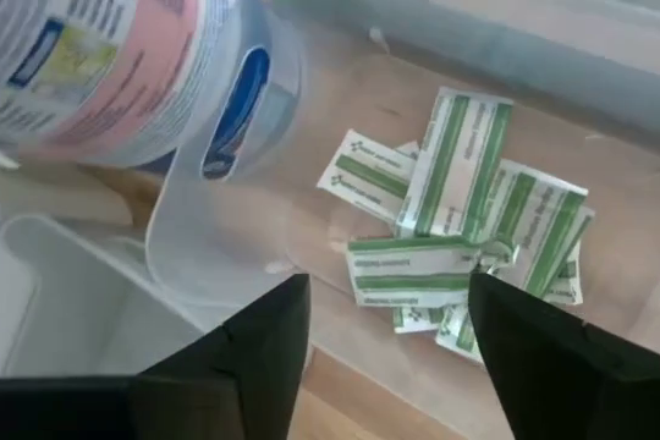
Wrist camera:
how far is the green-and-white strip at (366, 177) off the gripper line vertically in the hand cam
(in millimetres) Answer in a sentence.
Aligning the fingers with the green-and-white strip at (366, 177), as seen in the wrist camera, takes a vertical move of 6 mm up.
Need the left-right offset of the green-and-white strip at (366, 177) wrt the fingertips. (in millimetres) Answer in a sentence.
Laterally, the green-and-white strip at (366, 177) lies away from the gripper tips by 8 mm to the left.
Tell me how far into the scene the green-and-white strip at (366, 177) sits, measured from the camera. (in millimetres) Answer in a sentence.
The green-and-white strip at (366, 177) lies at roughly 197 mm from the camera.
